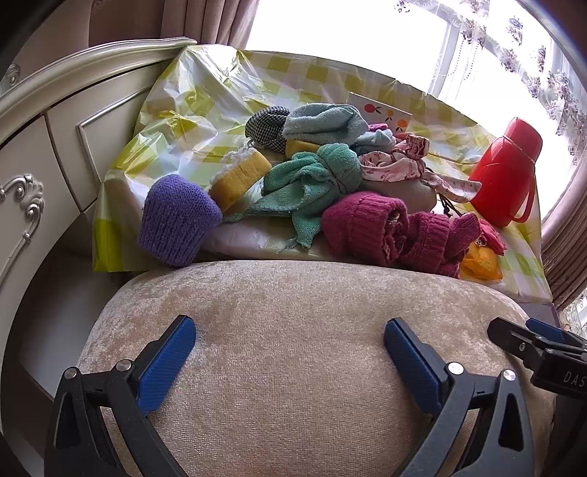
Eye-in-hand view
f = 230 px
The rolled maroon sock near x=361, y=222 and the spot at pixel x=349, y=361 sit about 10.6 centimeters from each other.
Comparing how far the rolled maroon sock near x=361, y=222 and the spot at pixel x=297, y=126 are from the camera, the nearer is the rolled maroon sock near x=361, y=222.
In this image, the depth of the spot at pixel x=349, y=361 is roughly 9.0 centimeters.
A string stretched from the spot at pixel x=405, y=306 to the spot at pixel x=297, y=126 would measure 23.2 centimeters.
